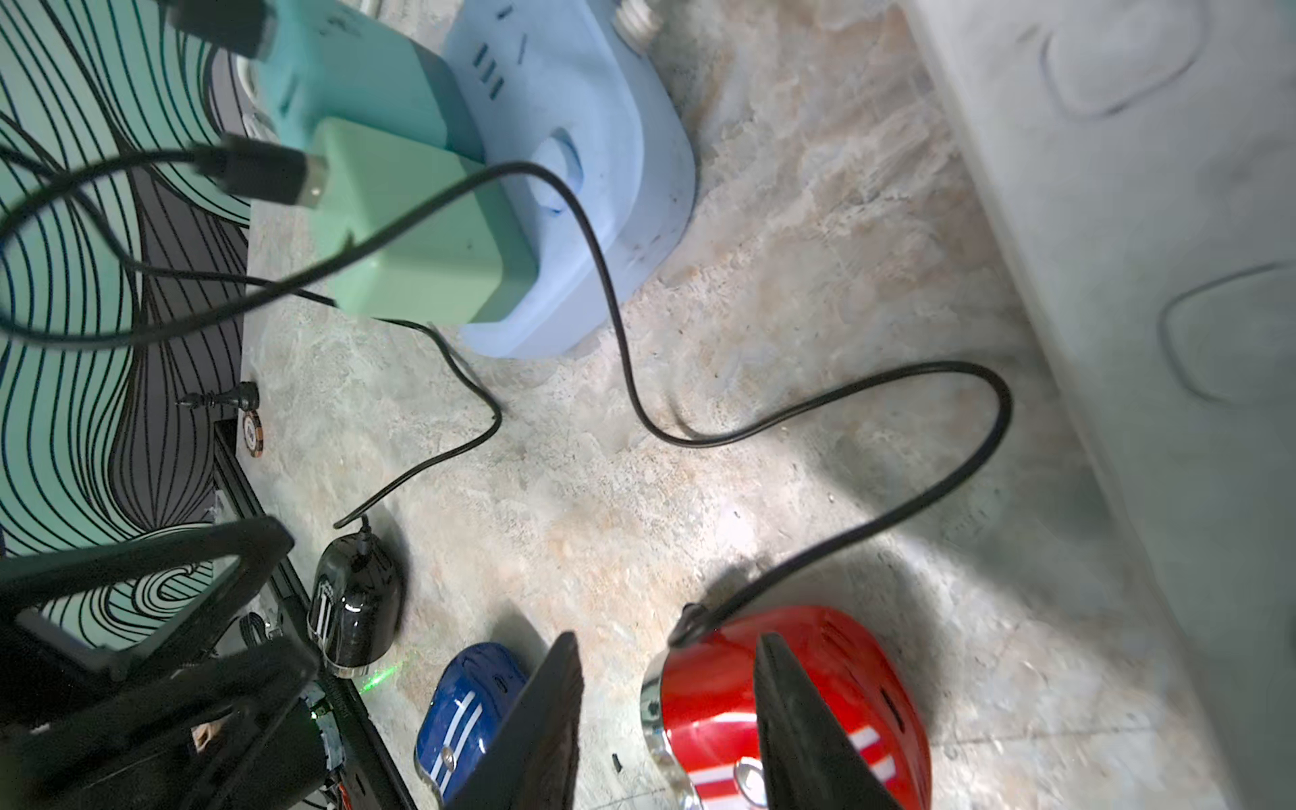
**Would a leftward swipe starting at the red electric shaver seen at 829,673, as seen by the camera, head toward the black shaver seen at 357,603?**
yes

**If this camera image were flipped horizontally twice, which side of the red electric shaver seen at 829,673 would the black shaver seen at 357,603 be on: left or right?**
left

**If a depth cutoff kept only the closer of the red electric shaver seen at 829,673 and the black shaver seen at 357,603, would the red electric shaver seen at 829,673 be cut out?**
no

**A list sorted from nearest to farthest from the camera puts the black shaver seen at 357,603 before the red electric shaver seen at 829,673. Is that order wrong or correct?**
wrong

